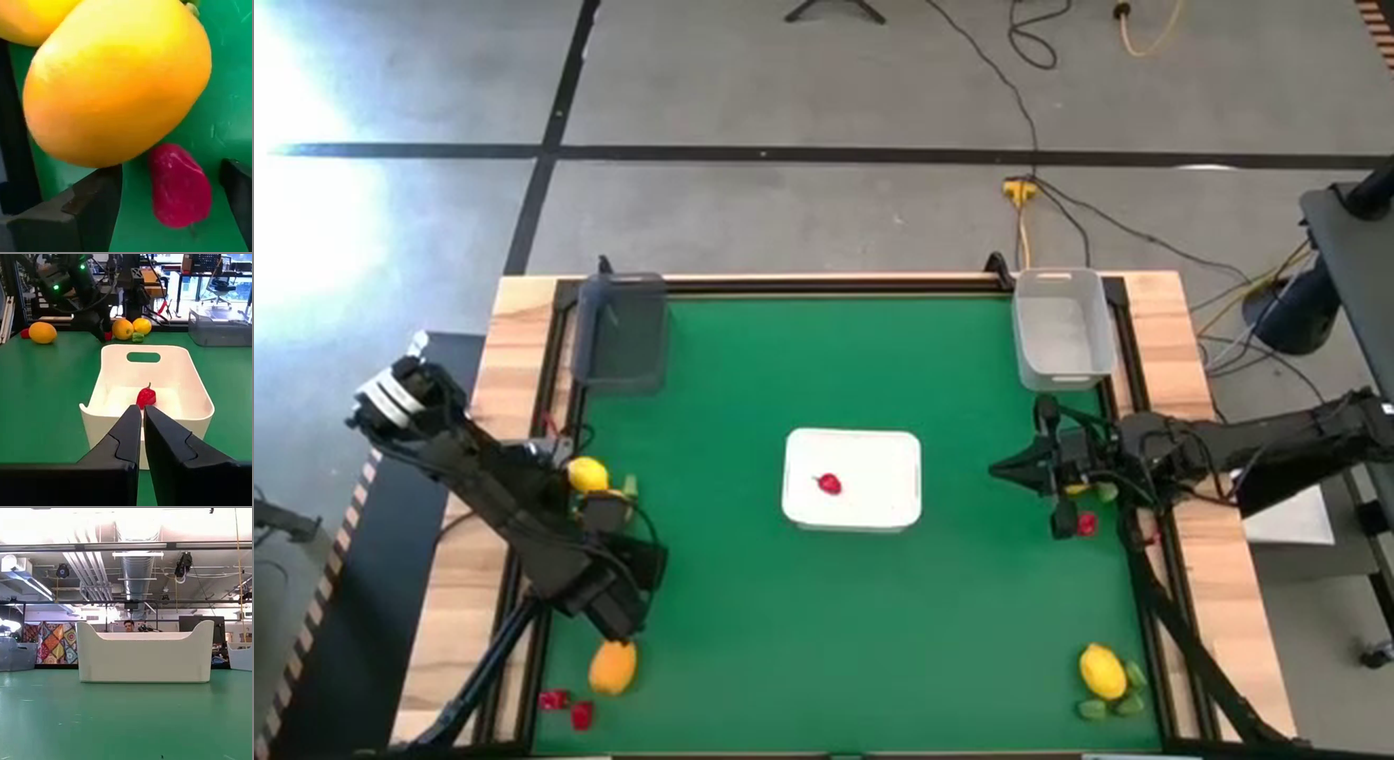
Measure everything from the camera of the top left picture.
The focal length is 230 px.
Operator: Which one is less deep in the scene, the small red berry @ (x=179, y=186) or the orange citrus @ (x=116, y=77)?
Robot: The orange citrus.
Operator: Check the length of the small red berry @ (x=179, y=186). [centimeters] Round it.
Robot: 3 cm.
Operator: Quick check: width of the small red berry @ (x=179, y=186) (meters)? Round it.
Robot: 0.02 m.
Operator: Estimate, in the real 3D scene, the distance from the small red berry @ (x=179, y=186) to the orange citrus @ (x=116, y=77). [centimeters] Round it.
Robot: 5 cm.
